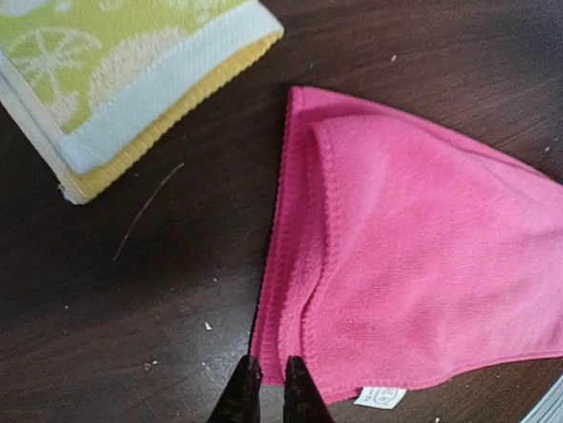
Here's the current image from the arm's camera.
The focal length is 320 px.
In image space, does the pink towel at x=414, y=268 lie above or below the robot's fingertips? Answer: above
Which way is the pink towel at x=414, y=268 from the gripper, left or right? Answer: right
